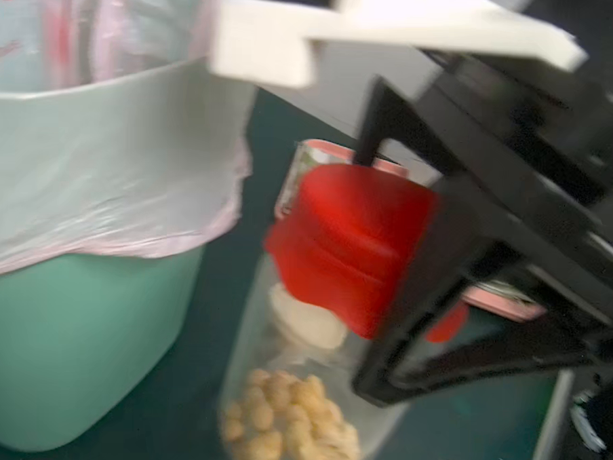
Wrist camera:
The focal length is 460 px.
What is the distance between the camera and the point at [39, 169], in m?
0.138 meters
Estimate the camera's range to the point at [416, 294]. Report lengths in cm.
13.9 centimeters
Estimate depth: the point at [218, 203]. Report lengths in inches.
8.1 inches
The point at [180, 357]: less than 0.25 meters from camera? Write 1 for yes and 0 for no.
0
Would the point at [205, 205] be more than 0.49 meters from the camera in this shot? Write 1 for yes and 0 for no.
0
